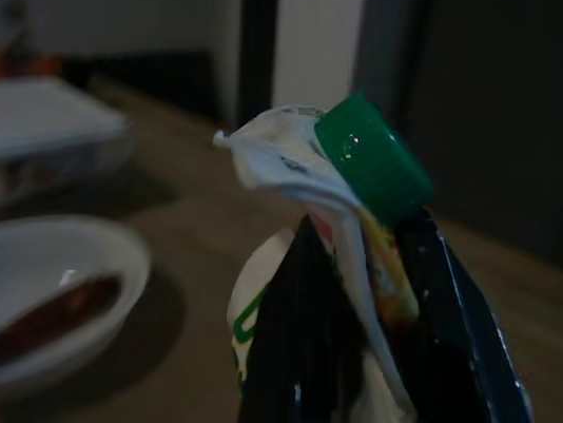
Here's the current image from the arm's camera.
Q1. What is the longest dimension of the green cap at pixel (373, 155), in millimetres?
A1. Maybe 25 millimetres.

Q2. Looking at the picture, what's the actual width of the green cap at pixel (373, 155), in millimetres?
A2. Somewhere near 12 millimetres.

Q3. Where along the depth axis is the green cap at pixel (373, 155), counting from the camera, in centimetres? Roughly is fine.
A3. I'd say 8 centimetres.

